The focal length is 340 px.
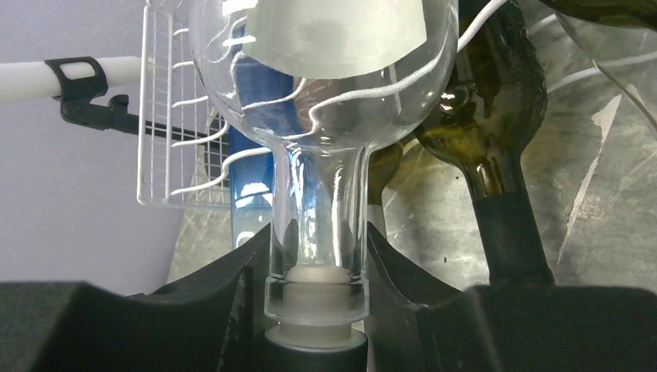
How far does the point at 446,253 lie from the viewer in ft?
0.792

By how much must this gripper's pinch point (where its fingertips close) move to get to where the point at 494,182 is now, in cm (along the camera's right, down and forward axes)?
(8.9, -2.0, 2.6)

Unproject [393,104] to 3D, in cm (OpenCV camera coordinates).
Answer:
(1.7, -2.3, 9.5)

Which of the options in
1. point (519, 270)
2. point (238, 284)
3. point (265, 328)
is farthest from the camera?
point (519, 270)

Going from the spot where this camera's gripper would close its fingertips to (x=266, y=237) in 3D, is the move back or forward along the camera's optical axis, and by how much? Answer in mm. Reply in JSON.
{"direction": "back", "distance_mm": 32}

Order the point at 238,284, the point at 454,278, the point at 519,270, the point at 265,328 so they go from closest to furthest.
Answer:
the point at 238,284 < the point at 265,328 < the point at 519,270 < the point at 454,278

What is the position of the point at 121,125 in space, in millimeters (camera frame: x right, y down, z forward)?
(-233, -64, 364)

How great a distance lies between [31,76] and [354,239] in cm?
37.8

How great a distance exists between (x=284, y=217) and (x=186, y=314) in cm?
5.3

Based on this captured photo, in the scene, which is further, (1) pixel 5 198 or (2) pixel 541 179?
(1) pixel 5 198

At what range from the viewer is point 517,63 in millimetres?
167

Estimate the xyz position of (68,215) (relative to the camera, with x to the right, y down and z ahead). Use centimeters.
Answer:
(-38.7, 4.4, 48.3)

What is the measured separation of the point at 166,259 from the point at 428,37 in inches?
24.63

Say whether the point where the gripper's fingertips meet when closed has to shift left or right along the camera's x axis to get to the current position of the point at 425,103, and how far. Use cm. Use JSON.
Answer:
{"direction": "right", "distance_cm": 3.3}

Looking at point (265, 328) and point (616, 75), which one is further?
point (616, 75)

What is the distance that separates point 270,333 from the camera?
0.301 feet

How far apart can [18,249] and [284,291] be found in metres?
0.558

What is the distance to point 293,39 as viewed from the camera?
86 millimetres

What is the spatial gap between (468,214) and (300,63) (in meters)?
0.186

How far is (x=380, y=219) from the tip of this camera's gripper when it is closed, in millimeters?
92

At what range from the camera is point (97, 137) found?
48.3cm

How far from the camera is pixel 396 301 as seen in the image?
61mm

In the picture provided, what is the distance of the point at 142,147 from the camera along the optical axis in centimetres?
27.5

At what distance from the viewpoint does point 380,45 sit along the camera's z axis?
0.088m

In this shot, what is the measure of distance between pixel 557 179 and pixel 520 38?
0.087 metres

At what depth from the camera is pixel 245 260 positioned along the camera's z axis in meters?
0.095
